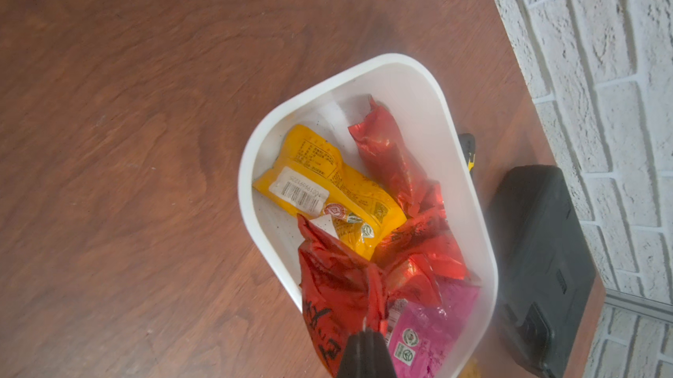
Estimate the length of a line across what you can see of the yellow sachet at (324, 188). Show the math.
Real size ~ 9.8 cm
Edges: (278, 155), (387, 234)
Size in pixels = sqrt((387 - 278)**2 + (234 - 155)**2) = 135 px
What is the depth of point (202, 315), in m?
0.182
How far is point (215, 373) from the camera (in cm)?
18.9
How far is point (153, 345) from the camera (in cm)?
16.9
